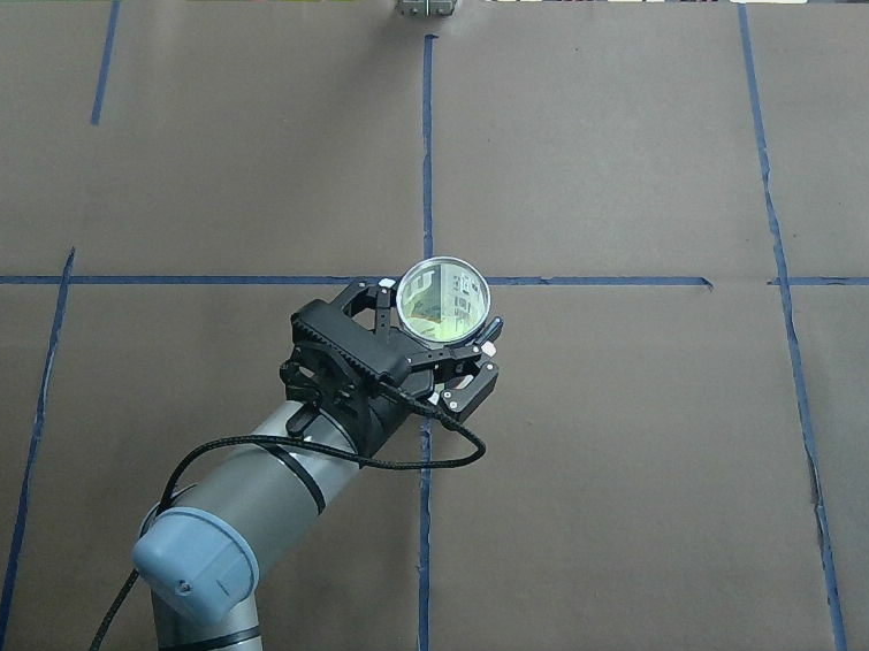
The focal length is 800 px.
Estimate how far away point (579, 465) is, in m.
0.82
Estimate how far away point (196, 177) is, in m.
0.94
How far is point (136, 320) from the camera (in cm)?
87.6
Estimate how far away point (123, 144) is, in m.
0.95
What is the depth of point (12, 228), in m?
0.92
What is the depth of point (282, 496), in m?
0.53
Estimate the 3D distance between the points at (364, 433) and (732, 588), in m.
0.43
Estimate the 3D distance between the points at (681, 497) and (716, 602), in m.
0.10
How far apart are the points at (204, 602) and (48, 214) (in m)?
0.62
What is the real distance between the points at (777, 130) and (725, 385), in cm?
34.8
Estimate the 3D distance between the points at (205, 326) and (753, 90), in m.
0.71
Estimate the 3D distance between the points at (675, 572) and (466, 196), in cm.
47.3
